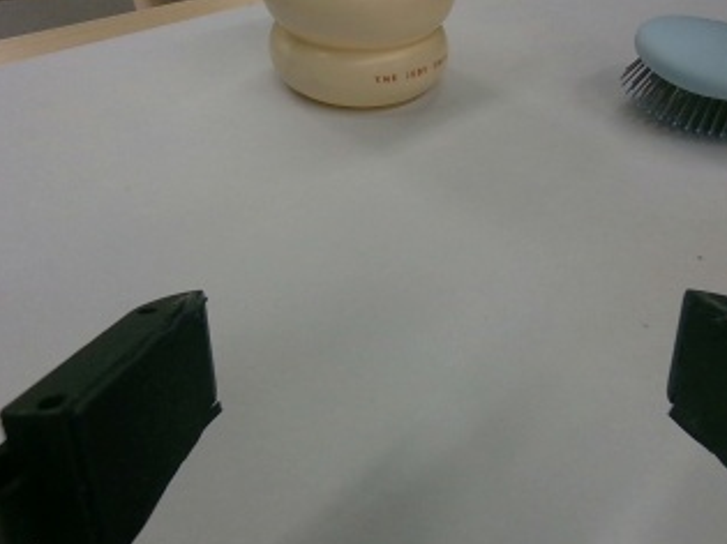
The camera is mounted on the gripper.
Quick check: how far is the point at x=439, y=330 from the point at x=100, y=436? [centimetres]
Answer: My estimate is 12.9 centimetres.
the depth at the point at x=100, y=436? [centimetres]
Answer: 6.4 centimetres from the camera.
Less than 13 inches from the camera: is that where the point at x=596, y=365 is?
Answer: yep
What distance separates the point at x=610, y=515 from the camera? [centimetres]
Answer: Depth: 13.4 centimetres.
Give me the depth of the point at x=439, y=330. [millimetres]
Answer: Depth: 178 millimetres.
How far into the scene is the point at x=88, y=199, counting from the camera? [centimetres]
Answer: 22.8 centimetres from the camera.
